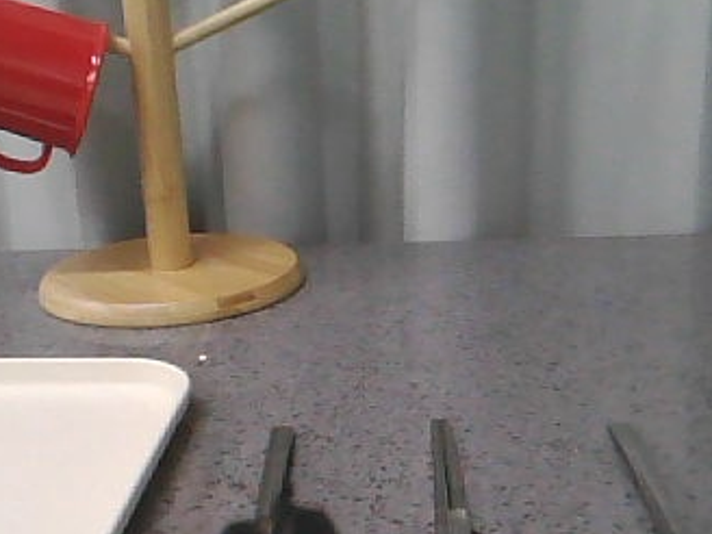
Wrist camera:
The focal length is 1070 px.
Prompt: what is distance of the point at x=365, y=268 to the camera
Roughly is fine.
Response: Maybe 63 cm.

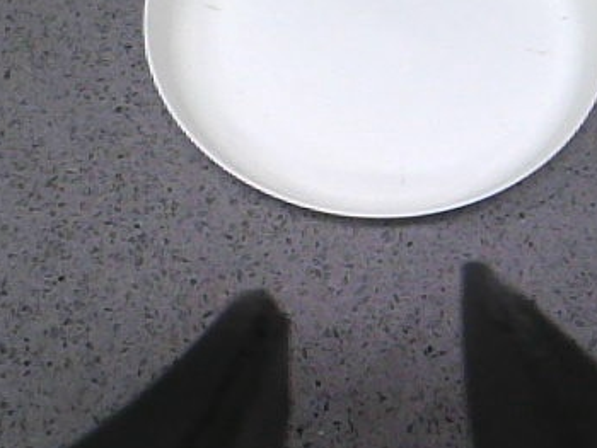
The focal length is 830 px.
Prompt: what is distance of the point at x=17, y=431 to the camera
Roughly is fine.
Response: Maybe 29 cm.

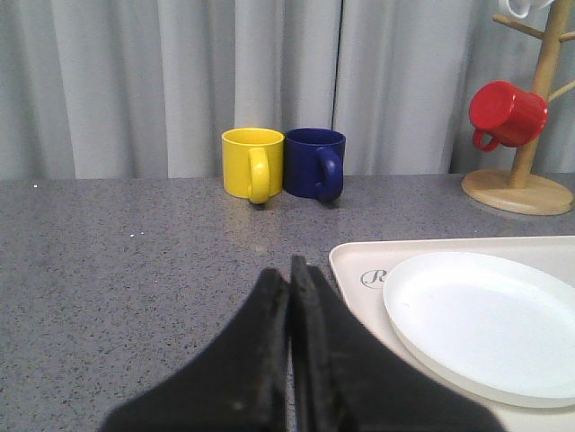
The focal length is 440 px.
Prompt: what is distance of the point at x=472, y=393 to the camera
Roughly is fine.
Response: Maybe 32 cm.

